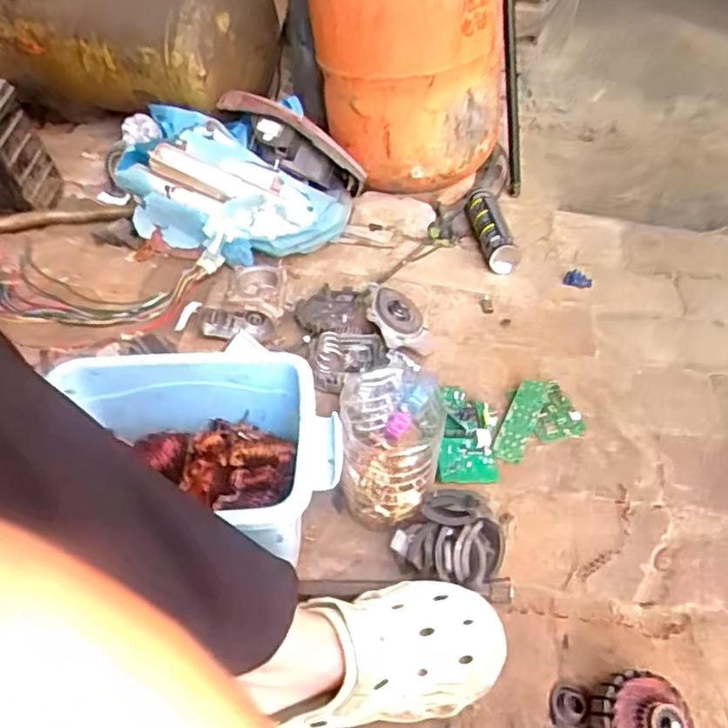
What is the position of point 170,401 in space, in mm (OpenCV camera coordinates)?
(-209, 40, 653)

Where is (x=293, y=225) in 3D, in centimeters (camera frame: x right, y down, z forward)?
(-11.0, -21.5, 94.0)

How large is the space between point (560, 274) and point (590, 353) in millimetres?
172

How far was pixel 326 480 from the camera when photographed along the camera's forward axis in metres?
0.563

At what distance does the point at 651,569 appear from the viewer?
616 millimetres

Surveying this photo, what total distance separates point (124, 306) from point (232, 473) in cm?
42.6

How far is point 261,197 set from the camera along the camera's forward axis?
3.095ft

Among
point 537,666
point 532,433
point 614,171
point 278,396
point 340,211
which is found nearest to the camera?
point 537,666

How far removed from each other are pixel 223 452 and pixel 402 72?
0.633 m

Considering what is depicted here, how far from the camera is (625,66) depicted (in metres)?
1.226

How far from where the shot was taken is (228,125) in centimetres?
104.9

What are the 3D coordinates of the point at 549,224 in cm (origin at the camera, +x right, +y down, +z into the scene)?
(32.6, -24.5, 105.9)

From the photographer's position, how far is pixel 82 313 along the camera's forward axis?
90.5cm

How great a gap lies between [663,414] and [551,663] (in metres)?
0.356

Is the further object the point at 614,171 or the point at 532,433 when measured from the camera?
the point at 614,171

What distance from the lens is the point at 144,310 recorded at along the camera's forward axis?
920 mm

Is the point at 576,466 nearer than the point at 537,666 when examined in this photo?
No

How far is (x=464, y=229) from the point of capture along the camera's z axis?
105.1cm

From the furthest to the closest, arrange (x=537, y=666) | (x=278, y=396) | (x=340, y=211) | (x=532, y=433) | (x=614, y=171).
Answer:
(x=614, y=171) > (x=340, y=211) > (x=532, y=433) > (x=278, y=396) > (x=537, y=666)

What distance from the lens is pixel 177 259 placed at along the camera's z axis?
1.026 metres

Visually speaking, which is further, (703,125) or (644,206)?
(703,125)

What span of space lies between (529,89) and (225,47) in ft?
1.981

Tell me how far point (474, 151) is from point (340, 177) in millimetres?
232
